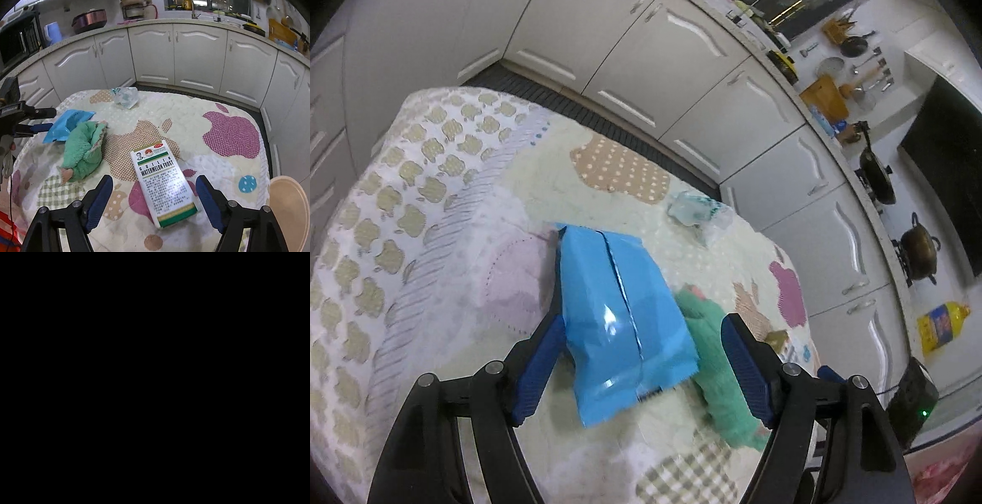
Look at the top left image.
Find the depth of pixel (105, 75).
Somewhere near 1004 millimeters.

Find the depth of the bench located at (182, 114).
Somewhere near 259 millimeters.

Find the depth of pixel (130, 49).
Somewhere near 1193 millimeters.

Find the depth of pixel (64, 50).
Somewhere near 573 millimeters.

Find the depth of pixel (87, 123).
Somewhere near 225 millimeters.

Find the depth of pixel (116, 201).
Somewhere near 145 millimeters.

